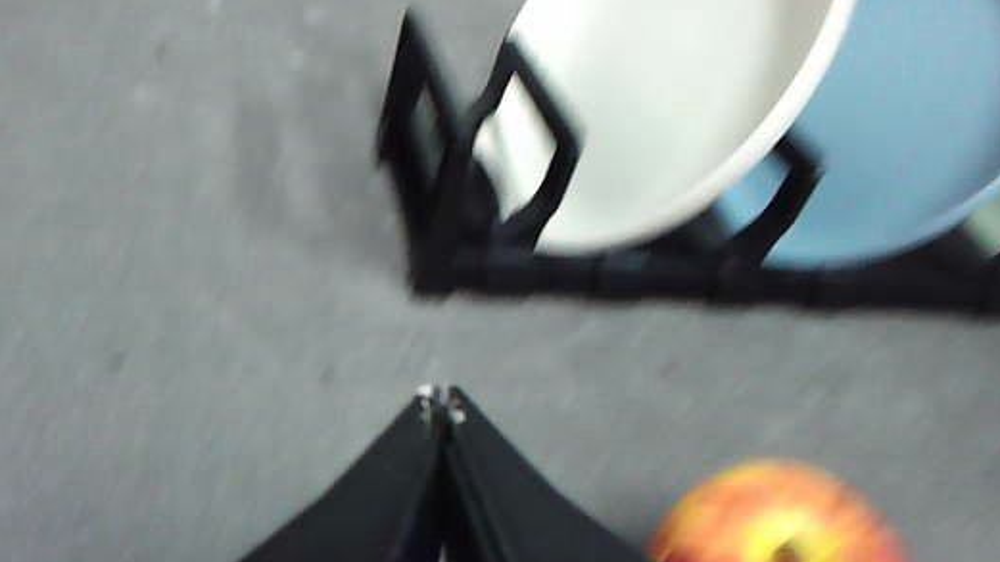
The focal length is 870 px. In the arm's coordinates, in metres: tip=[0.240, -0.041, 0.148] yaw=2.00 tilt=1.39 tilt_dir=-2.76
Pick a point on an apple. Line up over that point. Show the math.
Apple: pixel (778, 524)
Spot straight below the gripper: below the image
Offset right in the image ~ 0.109 m
Offset up in the image ~ 0.061 m
Image right, in the arm's axes = (cos(yaw), sin(yaw)) = (cos(2.00), sin(2.00)) = (-0.416, 0.909)
Image up, in the arm's axes = (-sin(yaw), cos(yaw)) = (-0.909, -0.416)
Move = offset right * image right + offset up * image up = 0.109 * (-0.416, 0.909) + 0.061 * (-0.909, -0.416) = (-0.101, 0.074) m
Target = tip + move = (0.240, -0.041) + (-0.101, 0.074) = (0.139, 0.033) m
Length of the move = sqrt((-0.101)**2 + 0.074**2) = 0.125 m
Lined up to begin with (within 0.02 m)? 0.125 >= 0.02, so no
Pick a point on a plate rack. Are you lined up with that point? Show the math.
Plate rack: pixel (640, 271)
Spot straight below the gripper: below the image
Offset right in the image ~ 0.117 m
Offset up in the image ~ 0.232 m
Image right, in the arm's axes = (cos(yaw), sin(yaw)) = (cos(2.00), sin(2.00)) = (-0.416, 0.909)
Image up, in the arm's axes = (-sin(yaw), cos(yaw)) = (-0.909, -0.416)
Move = offset right * image right + offset up * image up = 0.117 * (-0.416, 0.909) + 0.232 * (-0.909, -0.416) = (-0.260, 0.010) m
Target = tip + move = (0.240, -0.041) + (-0.260, 0.010) = (-0.020, -0.031) m
Length of the move = sqrt((-0.260)**2 + 0.010**2) = 0.260 m
Lined up (within 0.02 m)? 0.260 >= 0.02, so no
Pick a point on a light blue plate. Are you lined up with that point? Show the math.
Light blue plate: pixel (943, 70)
Spot straight below the gripper: below the image
Offset right in the image ~ 0.243 m
Offset up in the image ~ 0.296 m
Image right, in the arm's axes = (cos(yaw), sin(yaw)) = (cos(2.00), sin(2.00)) = (-0.416, 0.909)
Image up, in the arm's axes = (-sin(yaw), cos(yaw)) = (-0.909, -0.416)
Move = offset right * image right + offset up * image up = 0.243 * (-0.416, 0.909) + 0.296 * (-0.909, -0.416) = (-0.370, 0.098) m
Target = tip + move = (0.240, -0.041) + (-0.370, 0.098) = (-0.130, 0.057) m
Length of the move = sqrt((-0.370)**2 + 0.098**2) = 0.383 m
Lined up (within 0.02 m)? 0.383 >= 0.02, so no
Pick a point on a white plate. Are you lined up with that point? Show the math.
White plate: pixel (686, 50)
Spot straight below the gripper: below the image
Offset right in the image ~ 0.121 m
Offset up in the image ~ 0.292 m
Image right, in the arm's axes = (cos(yaw), sin(yaw)) = (cos(2.00), sin(2.00)) = (-0.416, 0.909)
Image up, in the arm's axes = (-sin(yaw), cos(yaw)) = (-0.909, -0.416)
Move = offset right * image right + offset up * image up = 0.121 * (-0.416, 0.909) + 0.292 * (-0.909, -0.416) = (-0.316, -0.011) m
Target = tip + move = (0.240, -0.041) + (-0.316, -0.011) = (-0.076, -0.052) m
Length of the move = sqrt((-0.316)**2 + (-0.011)**2) = 0.316 m
Lined up (within 0.02 m)? 0.316 >= 0.02, so no
